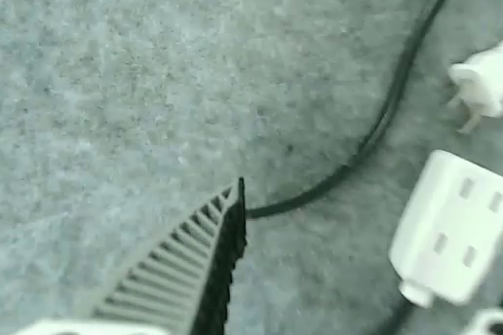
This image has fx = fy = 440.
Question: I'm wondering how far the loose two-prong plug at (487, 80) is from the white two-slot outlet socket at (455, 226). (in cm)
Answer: Roughly 5.6 centimetres.

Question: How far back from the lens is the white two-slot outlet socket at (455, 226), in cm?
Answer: Around 15.6 centimetres.

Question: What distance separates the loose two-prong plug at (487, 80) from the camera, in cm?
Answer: That's 16.7 centimetres.

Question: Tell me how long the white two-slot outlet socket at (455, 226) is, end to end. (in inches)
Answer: I'd put the white two-slot outlet socket at (455, 226) at 2.2 inches.

